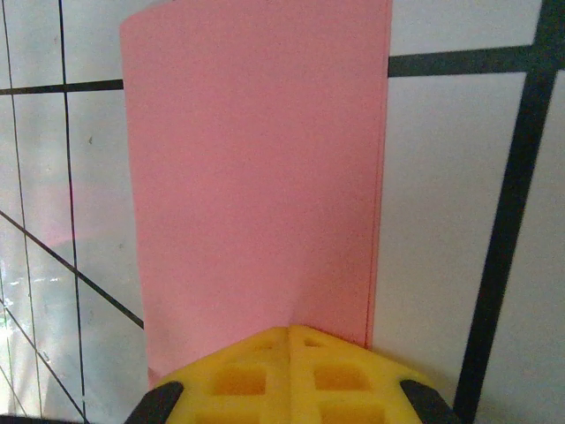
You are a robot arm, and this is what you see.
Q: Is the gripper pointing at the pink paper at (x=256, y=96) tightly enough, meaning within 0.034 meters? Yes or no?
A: no
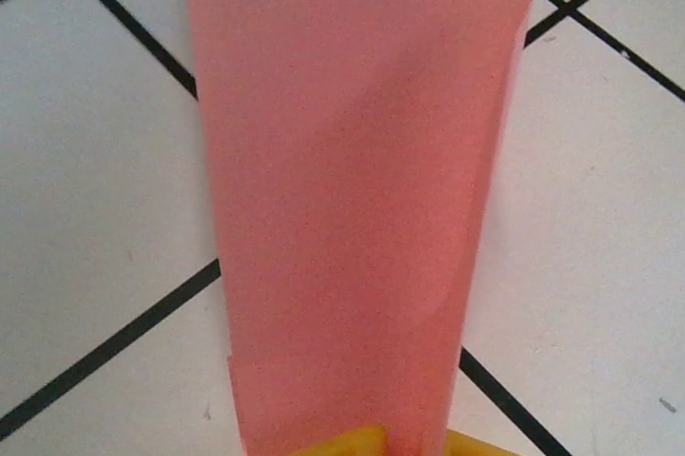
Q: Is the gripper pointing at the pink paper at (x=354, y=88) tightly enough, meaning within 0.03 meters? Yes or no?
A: no
